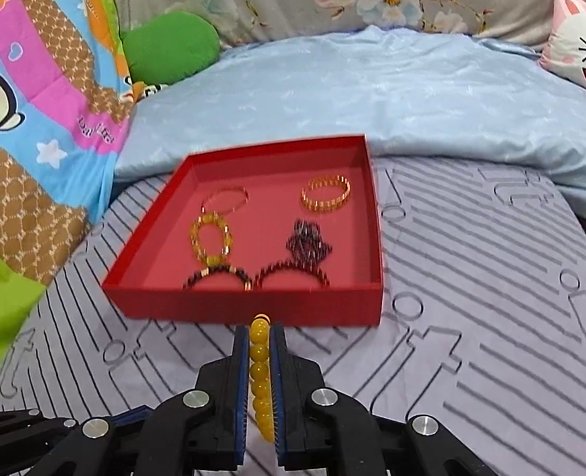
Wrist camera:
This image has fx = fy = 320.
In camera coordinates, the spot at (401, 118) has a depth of 44 cm.
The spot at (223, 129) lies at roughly 50 cm from the camera.
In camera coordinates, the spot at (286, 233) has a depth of 34 cm.
